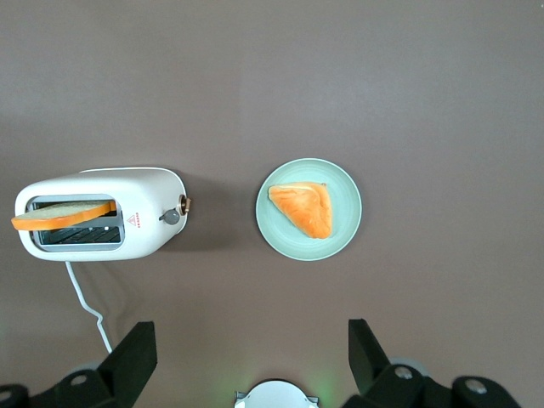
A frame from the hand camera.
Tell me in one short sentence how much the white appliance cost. I can't tell its price from the photo.
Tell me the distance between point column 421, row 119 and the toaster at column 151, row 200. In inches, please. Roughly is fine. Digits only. 19
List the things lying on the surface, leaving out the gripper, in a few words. Toaster, bread slice, plate, triangular toasted bread
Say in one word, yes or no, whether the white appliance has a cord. Yes
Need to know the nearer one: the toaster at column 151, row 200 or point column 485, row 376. toaster at column 151, row 200
